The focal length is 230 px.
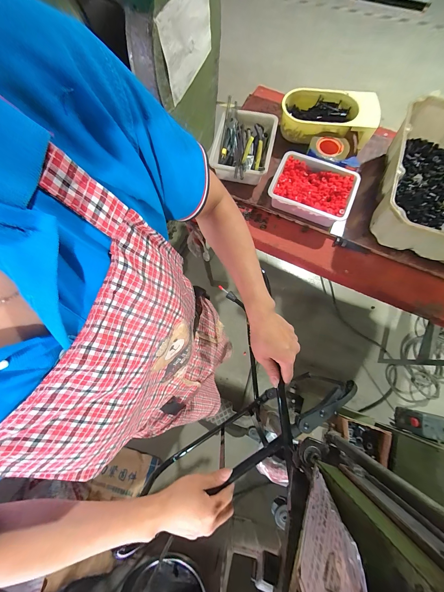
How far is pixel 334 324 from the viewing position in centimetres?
140.3

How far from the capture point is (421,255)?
0.649 metres

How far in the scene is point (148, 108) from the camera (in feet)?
0.639

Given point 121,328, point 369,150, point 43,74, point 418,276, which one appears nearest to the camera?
point 43,74

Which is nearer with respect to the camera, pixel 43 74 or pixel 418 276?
pixel 43 74

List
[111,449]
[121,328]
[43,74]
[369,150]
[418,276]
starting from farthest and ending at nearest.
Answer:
1. [369,150]
2. [418,276]
3. [111,449]
4. [121,328]
5. [43,74]

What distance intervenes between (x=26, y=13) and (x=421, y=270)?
882 mm

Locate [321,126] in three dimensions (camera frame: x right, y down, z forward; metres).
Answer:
(0.307, -0.520, 0.701)

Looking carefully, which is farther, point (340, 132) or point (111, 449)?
point (340, 132)

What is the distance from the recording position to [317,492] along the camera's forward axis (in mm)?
176

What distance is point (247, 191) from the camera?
0.740 m

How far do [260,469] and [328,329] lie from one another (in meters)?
1.055

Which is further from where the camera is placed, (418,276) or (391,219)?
(418,276)

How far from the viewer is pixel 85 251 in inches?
6.33

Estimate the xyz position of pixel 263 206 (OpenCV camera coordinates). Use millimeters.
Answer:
(133, -283, 724)

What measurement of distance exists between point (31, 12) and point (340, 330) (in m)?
1.561

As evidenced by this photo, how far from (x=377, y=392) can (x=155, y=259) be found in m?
1.547

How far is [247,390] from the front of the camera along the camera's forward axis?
1.274 metres

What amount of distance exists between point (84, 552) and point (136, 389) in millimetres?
251

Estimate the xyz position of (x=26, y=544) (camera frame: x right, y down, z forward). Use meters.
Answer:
(-0.230, 0.292, 0.269)

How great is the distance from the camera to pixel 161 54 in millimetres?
621

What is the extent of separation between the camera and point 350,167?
670mm

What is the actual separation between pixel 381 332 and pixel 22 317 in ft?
5.510
